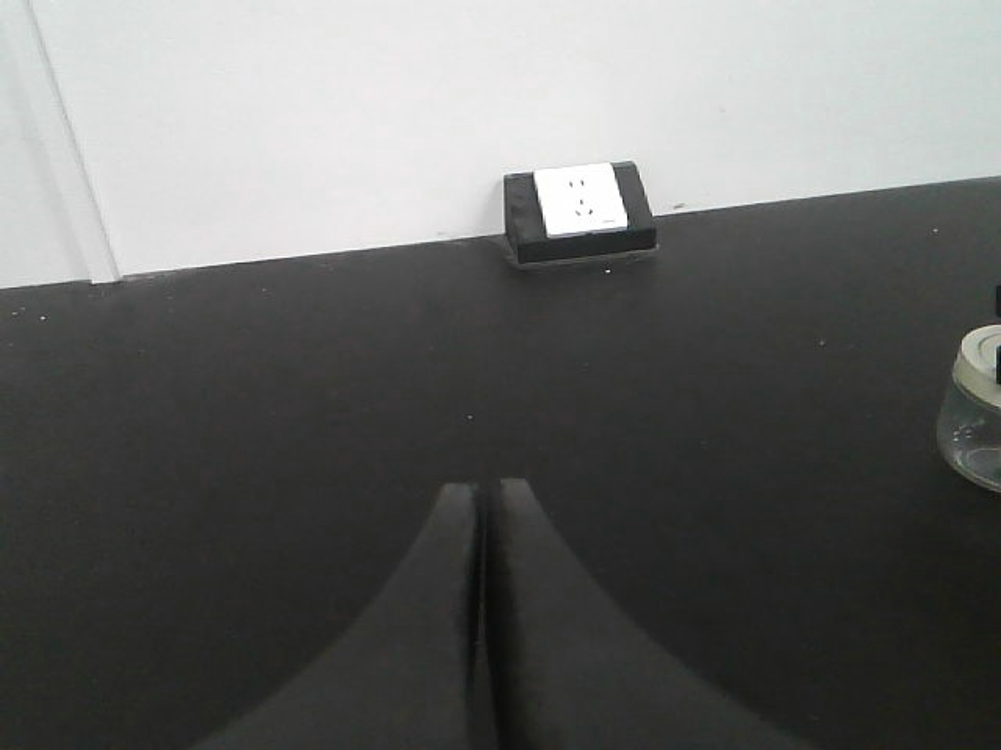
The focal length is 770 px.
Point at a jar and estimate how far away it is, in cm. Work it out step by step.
Position in the image: (973, 416)
Endpoints: (968, 332), (968, 480)
Size in pixels = 480 - 332 = 148 px
Real size: about 8.8 cm
Distance = focal length * real size / size in pixels = 770 * 8.8 / 148 = 45.8 cm
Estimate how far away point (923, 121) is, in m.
0.874
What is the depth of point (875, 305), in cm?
66.5
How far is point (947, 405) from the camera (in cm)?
47.2
